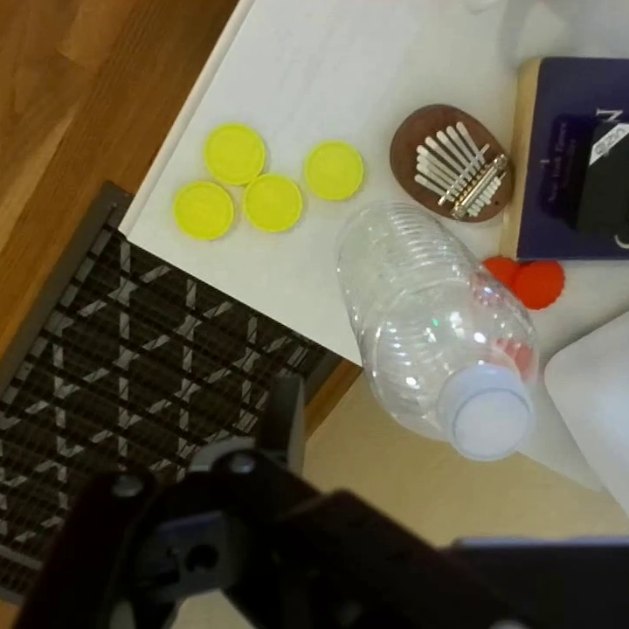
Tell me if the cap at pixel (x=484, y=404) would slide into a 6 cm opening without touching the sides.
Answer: yes
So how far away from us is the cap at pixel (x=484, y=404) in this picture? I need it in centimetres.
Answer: 18.1 cm
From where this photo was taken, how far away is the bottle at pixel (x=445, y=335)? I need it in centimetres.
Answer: 20.3 cm
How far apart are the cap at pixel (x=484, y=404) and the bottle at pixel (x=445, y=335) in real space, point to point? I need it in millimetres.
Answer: 31 mm
